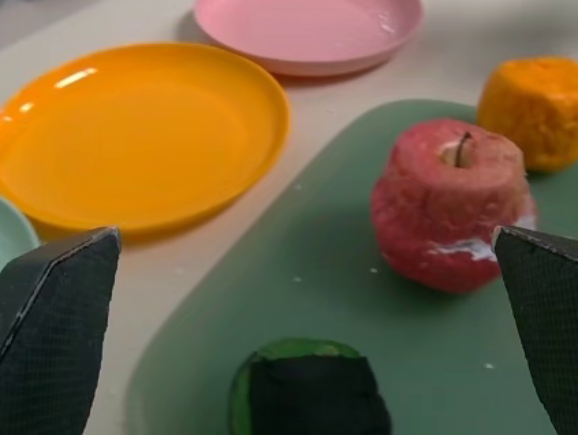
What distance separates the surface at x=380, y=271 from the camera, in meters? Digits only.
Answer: 0.280
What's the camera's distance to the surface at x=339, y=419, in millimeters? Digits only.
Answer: 177
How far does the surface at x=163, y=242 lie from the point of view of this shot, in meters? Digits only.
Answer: 0.298
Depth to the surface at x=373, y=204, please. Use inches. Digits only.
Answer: 10.0
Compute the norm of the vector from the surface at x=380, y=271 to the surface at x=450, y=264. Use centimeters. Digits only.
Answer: 4.7
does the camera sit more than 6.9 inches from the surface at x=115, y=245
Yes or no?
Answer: No
